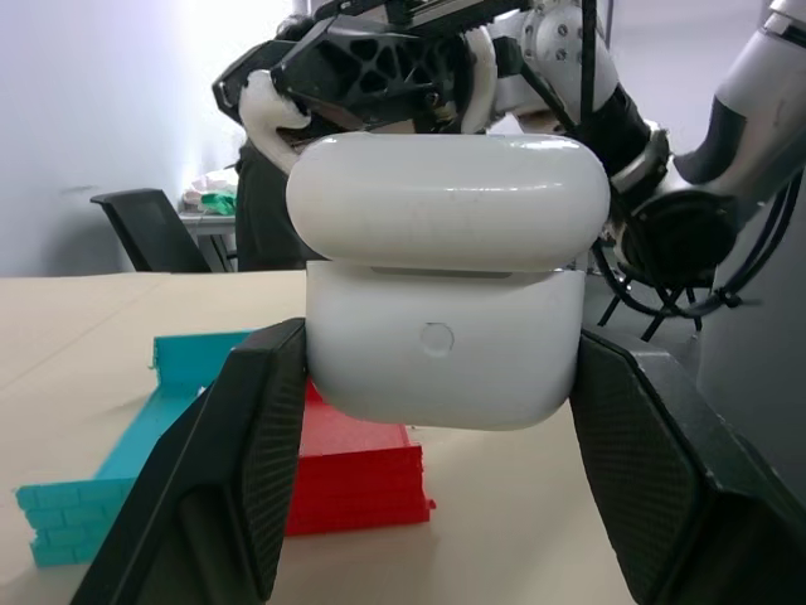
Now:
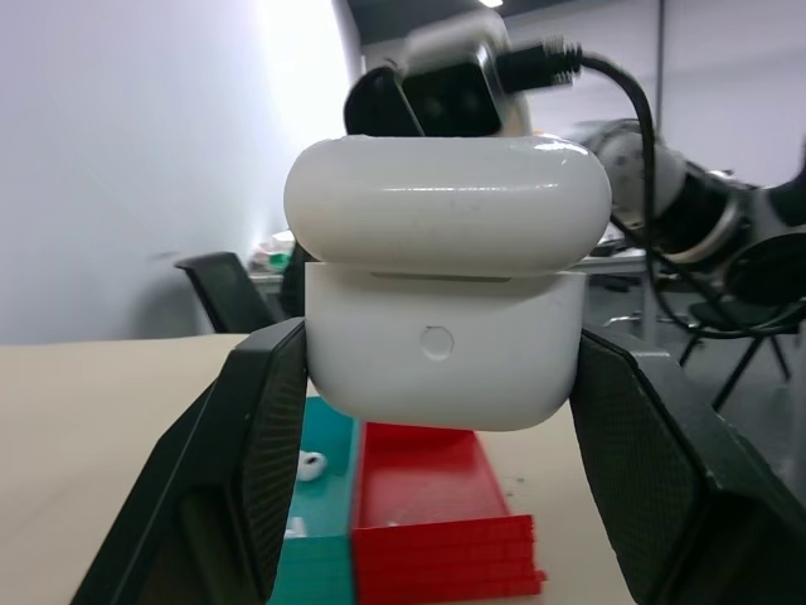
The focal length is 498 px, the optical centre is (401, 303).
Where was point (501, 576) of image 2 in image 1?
[391, 505]
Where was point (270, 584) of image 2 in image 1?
on the gripper
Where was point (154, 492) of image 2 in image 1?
on the gripper
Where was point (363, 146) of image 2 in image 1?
on the gripper
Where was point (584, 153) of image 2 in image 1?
on the gripper
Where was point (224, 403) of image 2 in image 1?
on the gripper
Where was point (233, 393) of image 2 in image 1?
on the gripper
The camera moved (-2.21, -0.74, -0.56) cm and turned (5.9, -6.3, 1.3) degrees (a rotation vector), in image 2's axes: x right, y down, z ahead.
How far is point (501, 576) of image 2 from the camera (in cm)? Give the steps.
In image 1: (391, 505)
Lens distortion: small
Without the rotation = (391, 505) rotated by (-5.9, 6.3, -1.3) degrees = (452, 568)
Shift in x = 452 - 501 = -49 px
Pixels from centre = 452 - 401 = 51 px
Depth = (focal length × move right - pixels from centre × move ahead) / shift = (498 × (-2.21) - 51 × (-0.56)) / (-49) = (-1100.58 - (-28.56)) / (-49) = -1072.02 / (-49) = 21.9 cm
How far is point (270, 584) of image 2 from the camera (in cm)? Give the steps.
In image 1: it moves with the camera, so can't triangulate
Depth ≈ 7.0 cm
